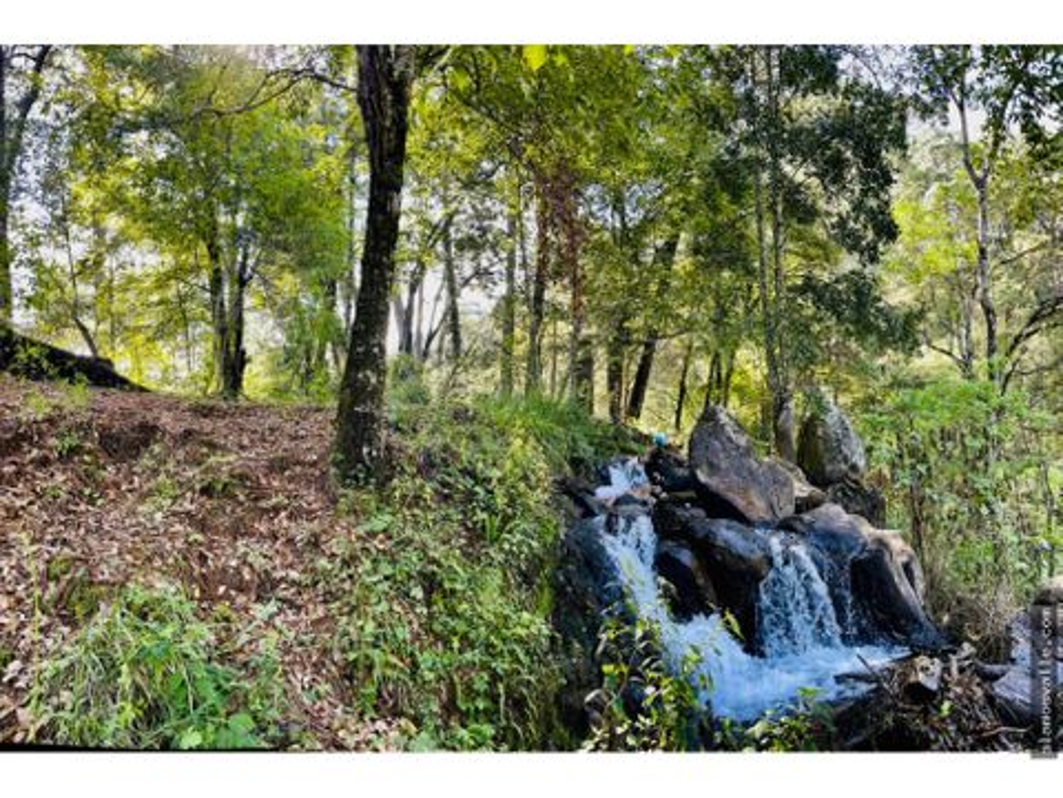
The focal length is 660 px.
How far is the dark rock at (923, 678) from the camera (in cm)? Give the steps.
Edges: (923, 655), (923, 701)
Physical span ~ 20.2 cm
Apparent span = 701 - 655 = 46 px
Distance from the camera = focal length * physical span / apparent span = 660 * 20.2 / 46 = 289.8 cm
